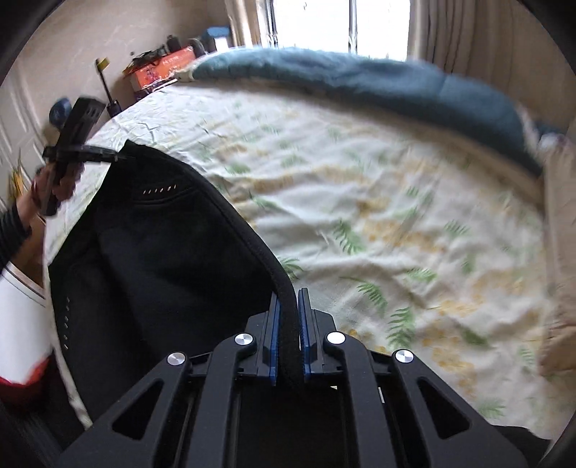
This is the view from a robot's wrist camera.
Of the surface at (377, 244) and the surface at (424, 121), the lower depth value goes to the surface at (377, 244).
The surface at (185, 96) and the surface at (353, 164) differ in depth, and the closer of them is the surface at (353, 164).
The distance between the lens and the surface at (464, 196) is 0.279 m.
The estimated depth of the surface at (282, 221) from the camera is 0.274 m.
